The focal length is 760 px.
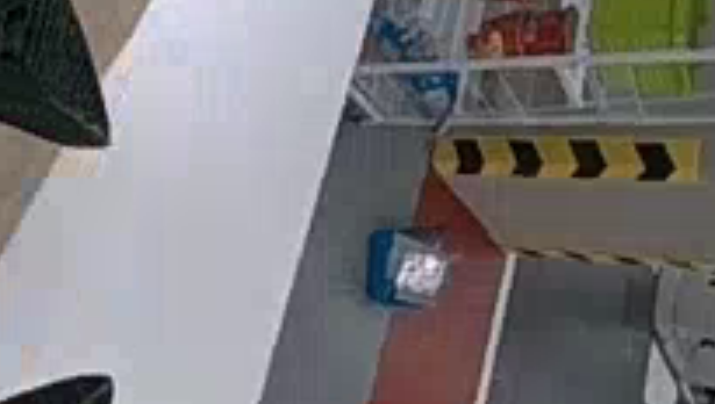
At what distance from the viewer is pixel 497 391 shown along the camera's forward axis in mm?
3145

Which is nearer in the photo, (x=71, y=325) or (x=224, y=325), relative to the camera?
(x=71, y=325)

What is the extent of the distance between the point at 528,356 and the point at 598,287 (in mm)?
1265

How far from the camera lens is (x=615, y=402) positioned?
16.909ft

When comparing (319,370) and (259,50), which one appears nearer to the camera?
(259,50)

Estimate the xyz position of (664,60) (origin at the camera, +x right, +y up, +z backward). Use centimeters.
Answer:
(58.1, 26.6, -143.3)

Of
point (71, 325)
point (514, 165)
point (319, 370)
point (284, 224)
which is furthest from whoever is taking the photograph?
point (514, 165)

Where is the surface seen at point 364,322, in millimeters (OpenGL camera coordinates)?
(22, -345, -2145)

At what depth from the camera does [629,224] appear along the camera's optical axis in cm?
247.3

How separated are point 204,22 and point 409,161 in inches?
76.65

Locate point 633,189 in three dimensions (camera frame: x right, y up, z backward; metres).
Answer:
(0.828, 0.035, -2.251)

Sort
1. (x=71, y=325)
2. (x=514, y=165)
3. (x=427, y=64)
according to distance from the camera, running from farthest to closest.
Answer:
(x=514, y=165), (x=427, y=64), (x=71, y=325)

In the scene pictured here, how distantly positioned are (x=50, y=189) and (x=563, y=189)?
218.2 cm

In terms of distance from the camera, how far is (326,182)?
1.957 m

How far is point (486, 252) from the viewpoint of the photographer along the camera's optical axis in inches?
118.20

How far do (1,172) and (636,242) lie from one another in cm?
255.8

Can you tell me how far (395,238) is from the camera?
6.953ft

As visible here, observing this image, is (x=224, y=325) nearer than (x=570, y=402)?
Yes

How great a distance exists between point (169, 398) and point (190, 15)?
19.7 cm

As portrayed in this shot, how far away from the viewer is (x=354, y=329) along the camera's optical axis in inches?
82.54

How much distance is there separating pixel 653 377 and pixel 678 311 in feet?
2.096

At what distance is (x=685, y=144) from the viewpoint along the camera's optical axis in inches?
80.32

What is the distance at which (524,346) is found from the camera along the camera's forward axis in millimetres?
3439
